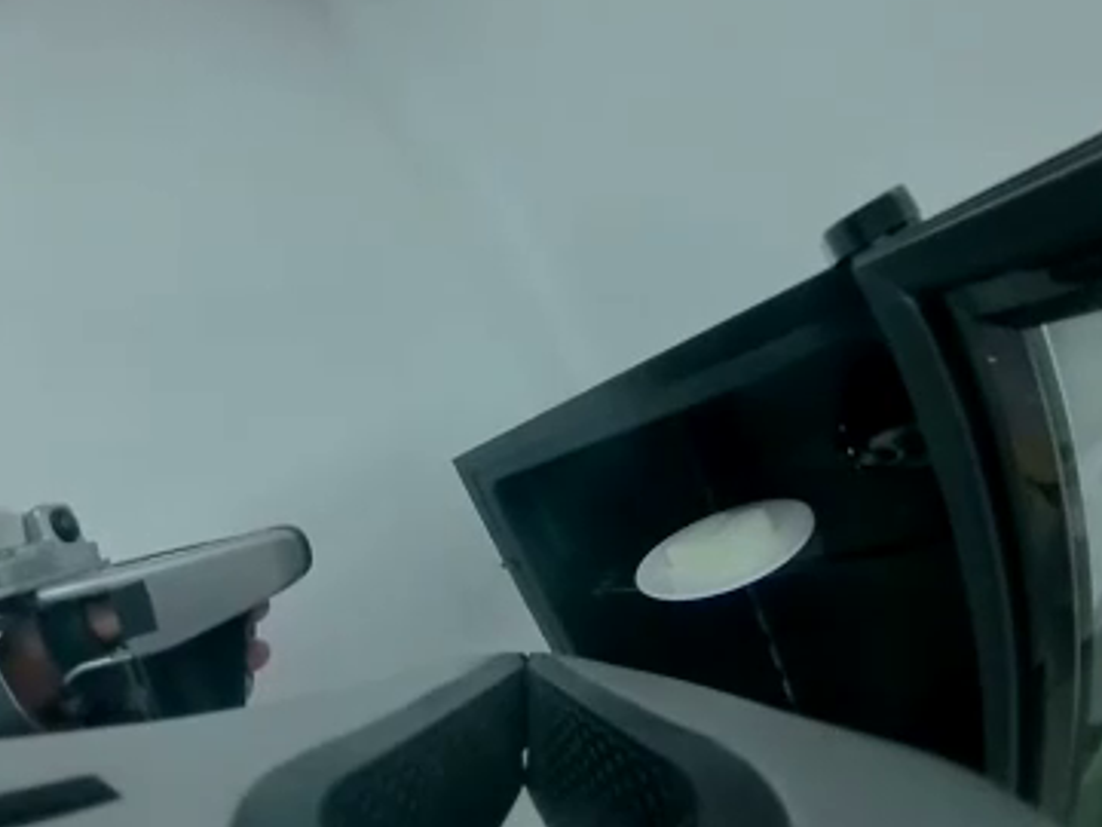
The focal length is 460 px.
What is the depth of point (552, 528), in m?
0.431
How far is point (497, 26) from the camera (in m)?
0.757
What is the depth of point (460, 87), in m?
0.862
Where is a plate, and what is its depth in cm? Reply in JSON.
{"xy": [723, 546], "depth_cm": 36.3}
